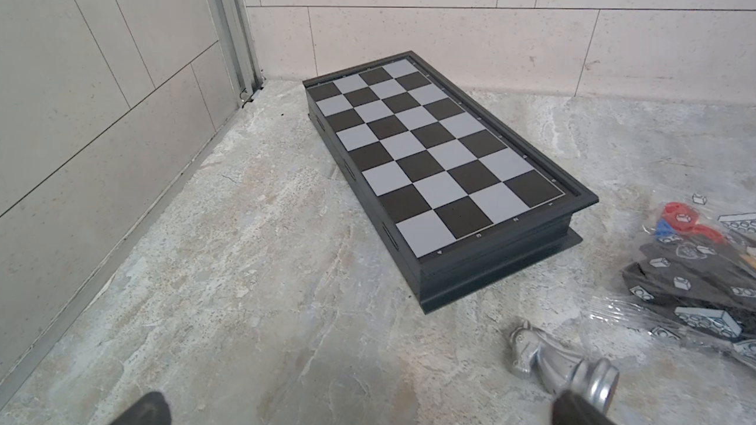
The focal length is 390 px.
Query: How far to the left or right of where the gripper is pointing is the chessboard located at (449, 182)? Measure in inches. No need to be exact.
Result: Right 3 inches
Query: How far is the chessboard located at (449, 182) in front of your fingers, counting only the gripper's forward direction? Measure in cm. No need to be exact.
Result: 18 centimeters
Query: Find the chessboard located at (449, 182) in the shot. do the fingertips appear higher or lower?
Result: Lower
